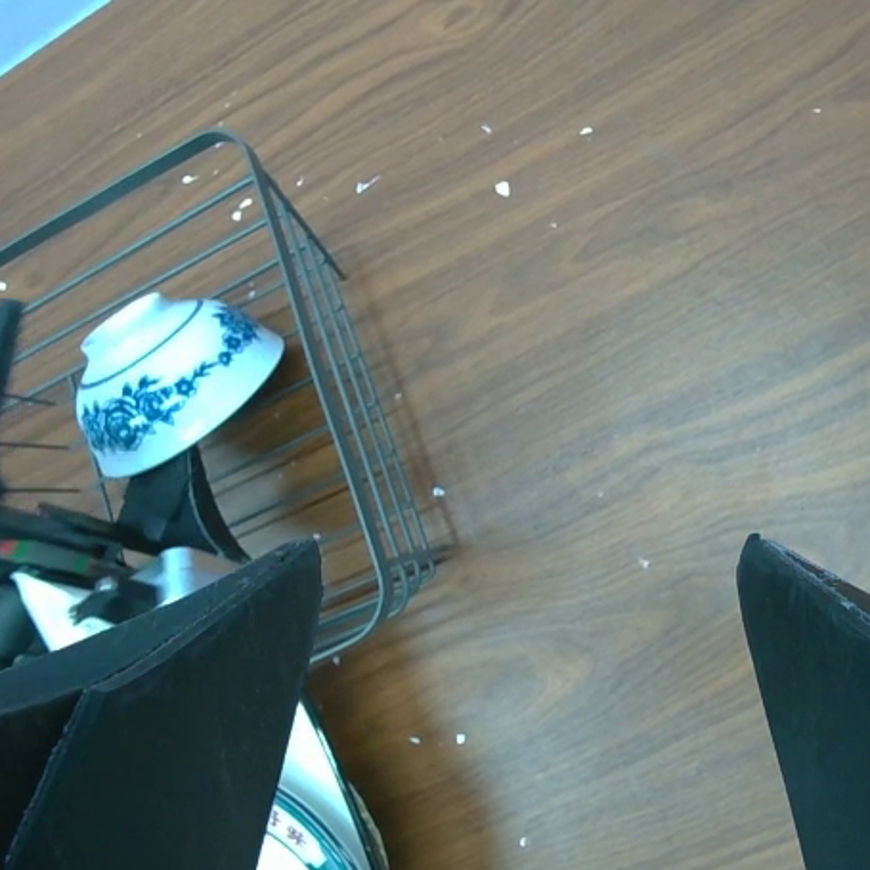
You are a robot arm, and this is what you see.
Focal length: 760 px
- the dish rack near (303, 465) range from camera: 45.5cm
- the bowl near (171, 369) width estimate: 9.7cm
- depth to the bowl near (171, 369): 35.8cm
